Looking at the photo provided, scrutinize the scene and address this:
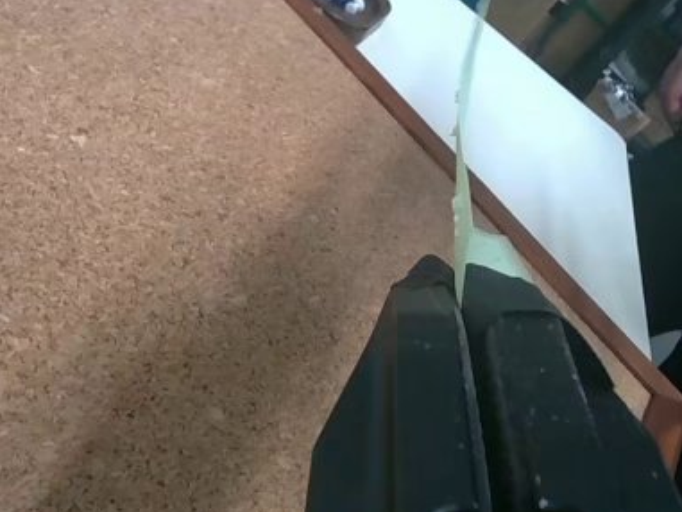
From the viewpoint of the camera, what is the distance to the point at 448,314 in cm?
7.4

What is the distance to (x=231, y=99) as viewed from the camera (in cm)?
25.7

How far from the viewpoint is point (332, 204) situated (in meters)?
0.248

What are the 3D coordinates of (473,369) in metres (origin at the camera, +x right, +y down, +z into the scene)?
(0.013, 0.011, 0.068)

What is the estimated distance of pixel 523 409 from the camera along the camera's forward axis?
2.41 inches

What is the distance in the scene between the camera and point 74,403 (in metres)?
0.148

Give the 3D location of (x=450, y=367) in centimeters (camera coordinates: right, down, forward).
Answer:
(1.0, 1.0, 6.6)

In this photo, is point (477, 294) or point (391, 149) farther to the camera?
point (391, 149)

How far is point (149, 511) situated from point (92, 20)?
16.7cm

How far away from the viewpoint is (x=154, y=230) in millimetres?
191

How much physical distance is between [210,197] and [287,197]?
31 mm

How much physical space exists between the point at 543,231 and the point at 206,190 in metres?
0.213

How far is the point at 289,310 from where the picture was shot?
0.658ft

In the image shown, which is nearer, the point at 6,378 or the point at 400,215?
the point at 6,378

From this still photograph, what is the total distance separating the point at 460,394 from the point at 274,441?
0.372ft

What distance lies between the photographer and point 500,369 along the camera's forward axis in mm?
65

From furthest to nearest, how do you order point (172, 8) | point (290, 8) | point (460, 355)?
1. point (290, 8)
2. point (172, 8)
3. point (460, 355)
